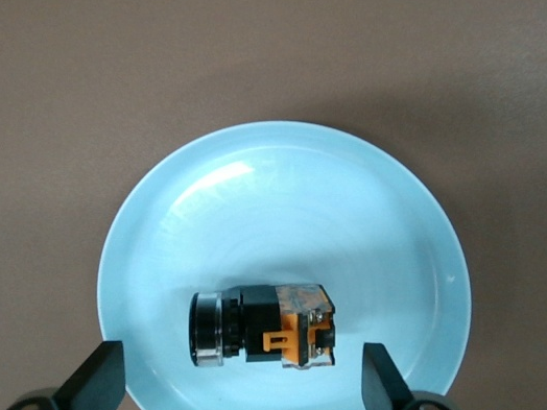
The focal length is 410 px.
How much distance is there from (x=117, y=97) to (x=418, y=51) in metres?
0.153

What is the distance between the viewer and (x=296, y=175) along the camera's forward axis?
0.199 meters

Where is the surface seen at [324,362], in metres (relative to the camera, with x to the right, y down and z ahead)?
(0.023, 0.073, 0.186)

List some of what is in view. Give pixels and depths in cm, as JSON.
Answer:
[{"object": "smooth round blue plate", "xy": [371, 230], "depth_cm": 20.2}, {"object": "switch", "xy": [263, 328], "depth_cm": 18.3}]

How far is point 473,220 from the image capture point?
20.5 centimetres

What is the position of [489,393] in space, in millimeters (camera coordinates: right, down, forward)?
(116, 102, 216)

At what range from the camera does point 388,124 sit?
202 mm

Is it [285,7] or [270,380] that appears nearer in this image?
[285,7]

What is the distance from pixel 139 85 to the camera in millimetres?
209

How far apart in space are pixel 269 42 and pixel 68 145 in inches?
4.73

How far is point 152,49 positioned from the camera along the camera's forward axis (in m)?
0.206

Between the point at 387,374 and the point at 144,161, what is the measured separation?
15.7 centimetres

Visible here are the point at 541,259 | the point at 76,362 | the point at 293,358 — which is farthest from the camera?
the point at 76,362

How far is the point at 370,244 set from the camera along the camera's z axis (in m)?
0.203

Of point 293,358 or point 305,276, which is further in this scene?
point 305,276

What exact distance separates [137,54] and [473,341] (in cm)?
23.1

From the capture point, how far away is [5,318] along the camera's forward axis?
234 mm

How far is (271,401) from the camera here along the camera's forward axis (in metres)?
0.222
